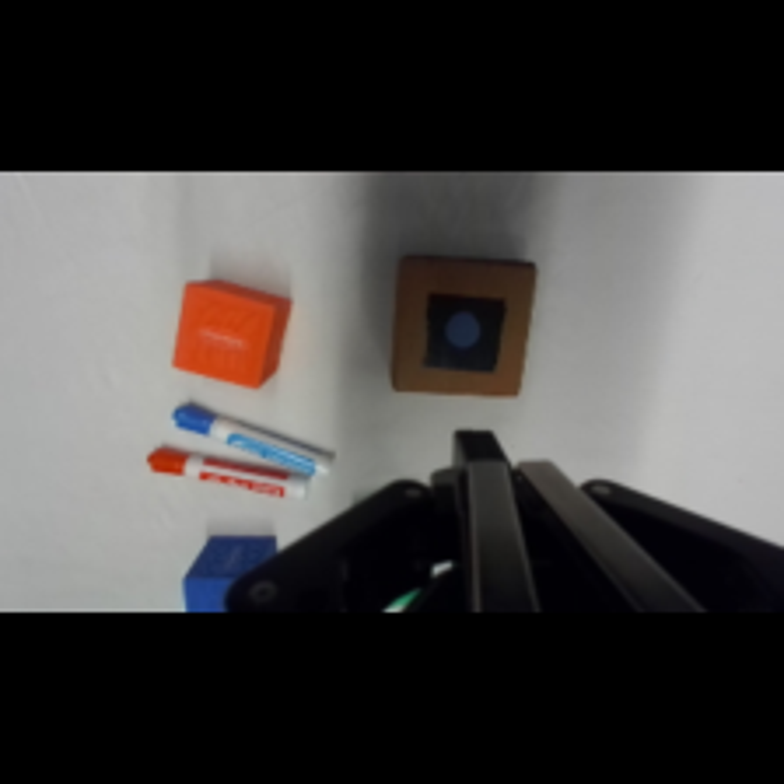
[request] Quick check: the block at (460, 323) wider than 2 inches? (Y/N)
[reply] Y
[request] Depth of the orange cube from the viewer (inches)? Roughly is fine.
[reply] 10 inches
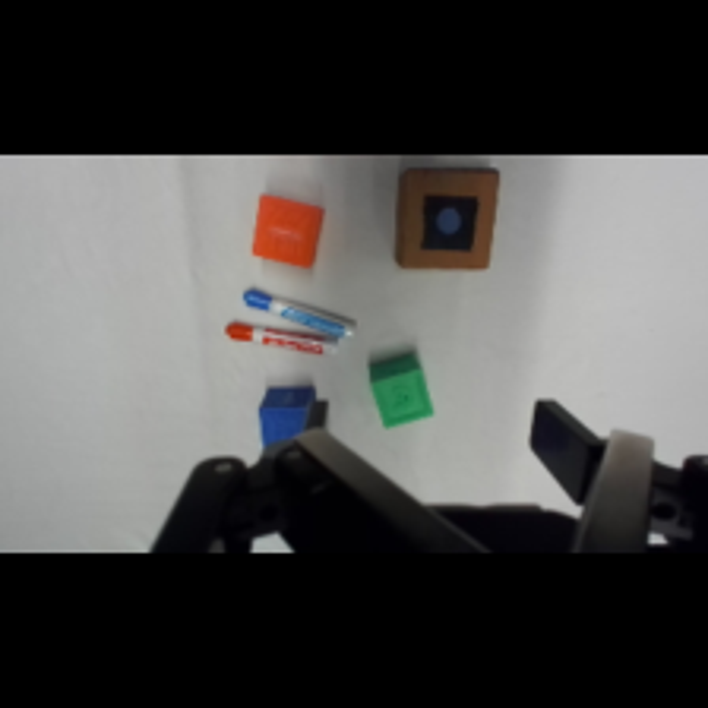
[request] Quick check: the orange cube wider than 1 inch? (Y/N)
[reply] Y
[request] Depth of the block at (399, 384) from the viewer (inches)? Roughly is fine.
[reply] 16 inches
